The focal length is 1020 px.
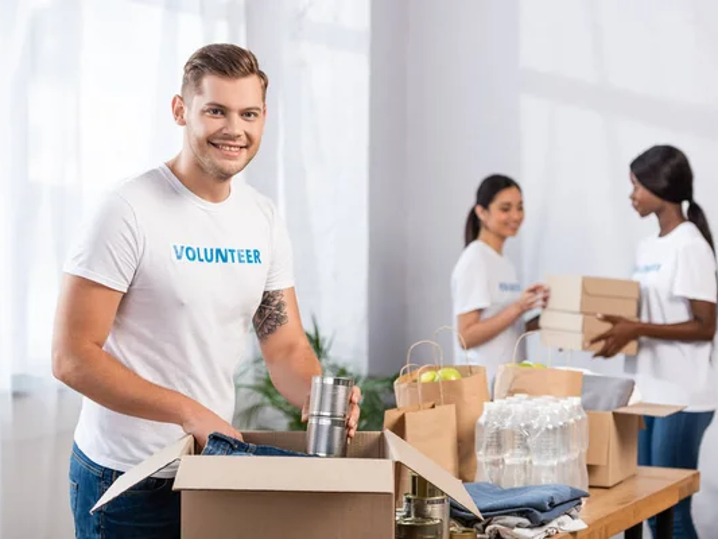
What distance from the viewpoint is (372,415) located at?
4.64 meters

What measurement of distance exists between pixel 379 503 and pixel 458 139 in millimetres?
3803

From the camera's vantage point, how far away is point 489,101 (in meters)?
4.93

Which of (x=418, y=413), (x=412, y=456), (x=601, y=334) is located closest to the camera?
(x=412, y=456)

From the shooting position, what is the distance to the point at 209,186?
1.99 m

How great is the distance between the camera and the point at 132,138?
377 centimetres

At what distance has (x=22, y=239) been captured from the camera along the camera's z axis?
10.8 ft

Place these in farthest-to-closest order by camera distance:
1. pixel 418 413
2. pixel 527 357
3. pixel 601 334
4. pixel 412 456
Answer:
pixel 527 357 → pixel 601 334 → pixel 418 413 → pixel 412 456

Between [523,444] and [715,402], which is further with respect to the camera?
[715,402]

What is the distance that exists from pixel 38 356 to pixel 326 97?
2.06 m

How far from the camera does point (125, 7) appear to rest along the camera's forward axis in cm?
377

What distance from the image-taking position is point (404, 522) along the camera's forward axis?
5.57 feet

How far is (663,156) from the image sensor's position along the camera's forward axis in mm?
4117

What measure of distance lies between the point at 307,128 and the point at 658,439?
211 centimetres

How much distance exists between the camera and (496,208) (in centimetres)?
434

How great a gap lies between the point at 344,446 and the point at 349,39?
11.6 feet

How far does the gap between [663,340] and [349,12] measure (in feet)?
7.07

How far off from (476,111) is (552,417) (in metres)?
3.06

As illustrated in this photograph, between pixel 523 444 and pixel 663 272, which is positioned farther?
pixel 663 272

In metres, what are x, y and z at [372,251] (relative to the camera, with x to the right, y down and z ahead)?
(0.07, -0.09, 4.98)

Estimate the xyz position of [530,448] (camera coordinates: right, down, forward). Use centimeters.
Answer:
(36, 37, 213)

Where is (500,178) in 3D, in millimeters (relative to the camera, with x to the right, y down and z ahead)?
(607, -390, 4375)

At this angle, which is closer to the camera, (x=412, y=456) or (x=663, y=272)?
(x=412, y=456)
